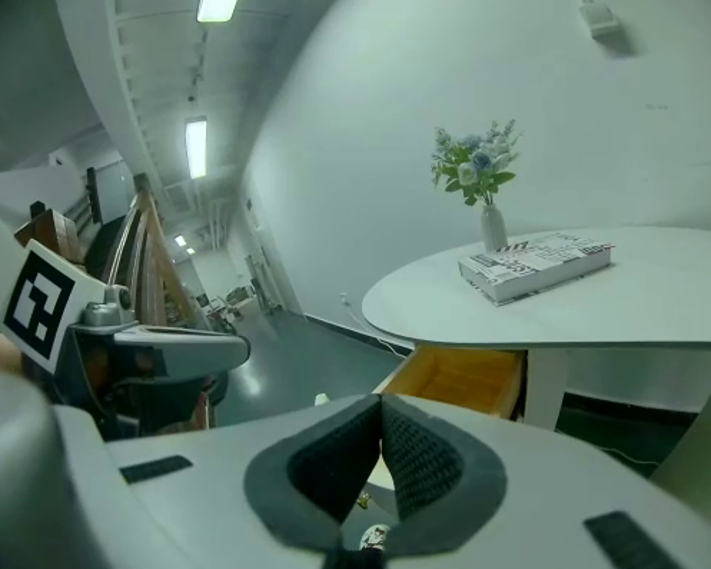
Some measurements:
Operator: From the camera's point of view, is the drawer near (469, 373) or pixel (266, 378) farther away?
Options: the drawer near (469, 373) | pixel (266, 378)
Robot: pixel (266, 378)
Operator: Roughly how far is pixel (180, 258) from the drawer near (469, 373) in the actual scene?
Options: 1.08 m | 2.35 m | 5.09 m
Robot: 5.09 m
Operator: Given pixel (261, 126) and pixel (458, 236), return the one closer to the camera.
Options: pixel (261, 126) | pixel (458, 236)
Robot: pixel (458, 236)
Operator: How far away from the viewer does pixel (341, 276) sit?
Options: 5.84 m | 3.09 m | 0.87 m | 1.64 m
Robot: 1.64 m
Operator: What's the z-distance of pixel (311, 356) from the camera?
Options: 3.43 m | 1.01 m | 6.33 m | 1.86 m
Robot: 1.86 m
Operator: Depth of pixel (339, 159) from the viewer?
Options: 4.46 m | 8.76 m | 2.27 m | 1.15 m
Robot: 1.15 m
Operator: How far away does pixel (180, 258) sit from the point where this was shot?
Options: 6.92 m | 3.78 m
Robot: 3.78 m
